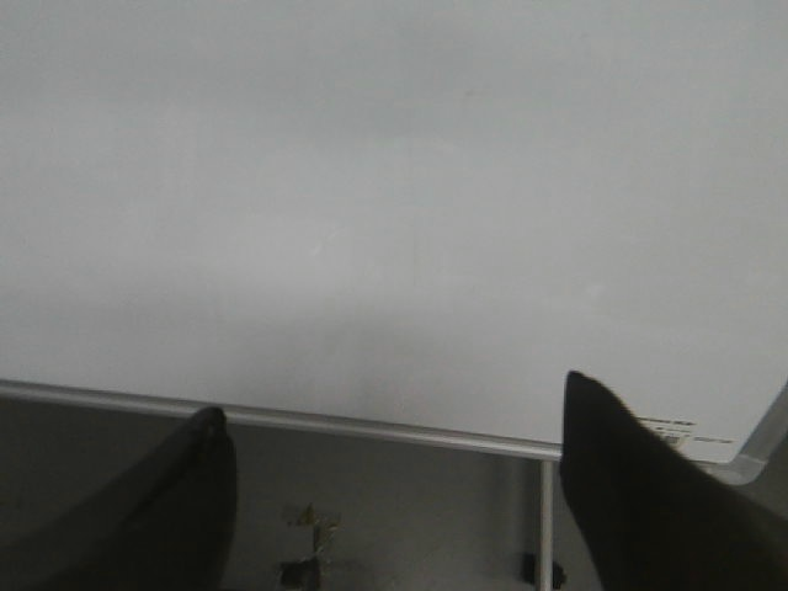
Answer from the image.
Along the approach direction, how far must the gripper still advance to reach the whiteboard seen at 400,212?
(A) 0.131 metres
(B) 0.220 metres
B
